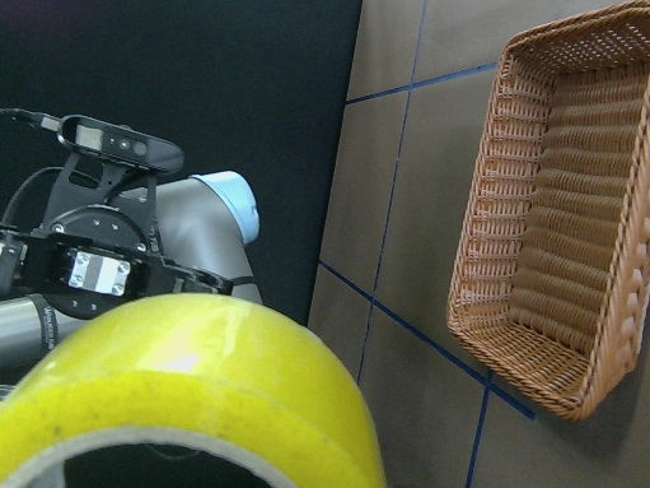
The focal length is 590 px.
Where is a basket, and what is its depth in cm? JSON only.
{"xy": [592, 102], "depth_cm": 58.9}
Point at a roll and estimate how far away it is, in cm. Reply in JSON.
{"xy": [213, 373], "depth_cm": 11.3}
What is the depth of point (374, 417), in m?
1.01
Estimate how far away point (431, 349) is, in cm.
84.9
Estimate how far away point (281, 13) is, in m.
1.39
